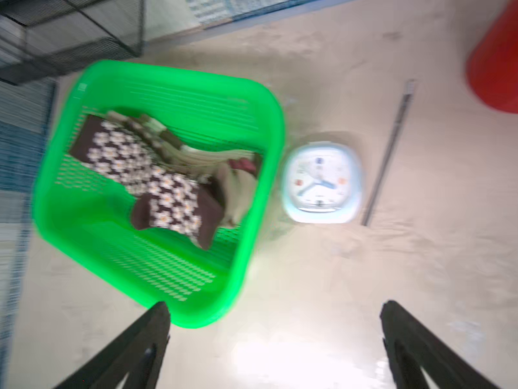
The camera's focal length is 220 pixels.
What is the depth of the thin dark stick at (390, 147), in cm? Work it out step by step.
Physical size ≈ 19.2 cm
Edge pixels: (366, 226), (412, 79)
Size in pixels = √((412 - 366)² + (226 - 79)²) = 154 px
Distance = focal length × physical size / size in pixels = 220 × 19.2 / 154 = 27.4 cm
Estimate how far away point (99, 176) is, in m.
0.407
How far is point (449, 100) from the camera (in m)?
0.275
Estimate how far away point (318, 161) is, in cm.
28.2
